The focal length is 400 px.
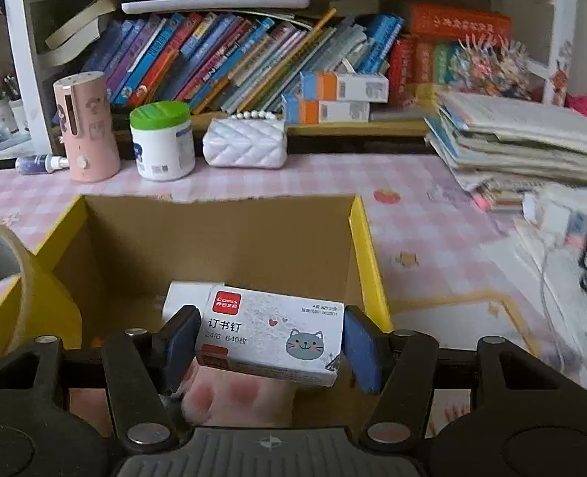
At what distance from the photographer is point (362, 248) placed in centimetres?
28.5

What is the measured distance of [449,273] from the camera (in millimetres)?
432

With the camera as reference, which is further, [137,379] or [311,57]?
[311,57]

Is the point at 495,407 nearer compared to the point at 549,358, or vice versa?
the point at 495,407

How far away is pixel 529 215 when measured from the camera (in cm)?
50.5

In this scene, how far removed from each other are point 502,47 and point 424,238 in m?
0.469

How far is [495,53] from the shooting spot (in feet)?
2.133

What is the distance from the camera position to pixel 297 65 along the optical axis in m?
0.675

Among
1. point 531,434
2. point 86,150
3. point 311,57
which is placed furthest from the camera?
point 311,57

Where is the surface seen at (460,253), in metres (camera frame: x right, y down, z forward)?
(0.199, 0.019, 0.460)

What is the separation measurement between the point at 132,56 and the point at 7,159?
0.354 m

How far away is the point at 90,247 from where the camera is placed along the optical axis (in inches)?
13.42

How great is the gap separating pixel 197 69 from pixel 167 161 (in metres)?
0.210

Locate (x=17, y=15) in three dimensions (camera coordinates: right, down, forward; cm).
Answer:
(-45.3, -36.5, 48.7)

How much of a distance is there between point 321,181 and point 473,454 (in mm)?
560

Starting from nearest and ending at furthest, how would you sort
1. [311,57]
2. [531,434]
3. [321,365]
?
[531,434] < [321,365] < [311,57]

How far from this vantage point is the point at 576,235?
1.451 feet

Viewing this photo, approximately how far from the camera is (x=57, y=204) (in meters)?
0.538

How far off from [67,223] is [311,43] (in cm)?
53.1

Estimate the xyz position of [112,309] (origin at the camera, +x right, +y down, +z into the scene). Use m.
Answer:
(-0.178, 0.072, 0.375)

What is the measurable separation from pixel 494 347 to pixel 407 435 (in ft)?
0.136

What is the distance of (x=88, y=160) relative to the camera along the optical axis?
0.570m

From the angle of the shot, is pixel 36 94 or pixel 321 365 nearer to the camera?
pixel 321 365
